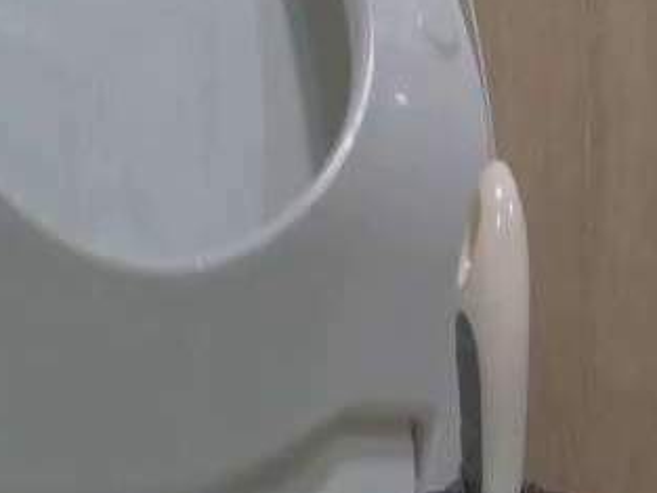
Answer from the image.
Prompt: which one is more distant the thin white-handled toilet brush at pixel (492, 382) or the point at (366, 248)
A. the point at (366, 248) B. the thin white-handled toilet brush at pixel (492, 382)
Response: A

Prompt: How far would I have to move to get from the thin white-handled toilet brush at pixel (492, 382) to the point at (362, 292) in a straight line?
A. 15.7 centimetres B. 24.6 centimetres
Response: A

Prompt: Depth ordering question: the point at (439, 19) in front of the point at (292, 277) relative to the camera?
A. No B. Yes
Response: A

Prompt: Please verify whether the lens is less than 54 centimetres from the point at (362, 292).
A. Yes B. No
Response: A

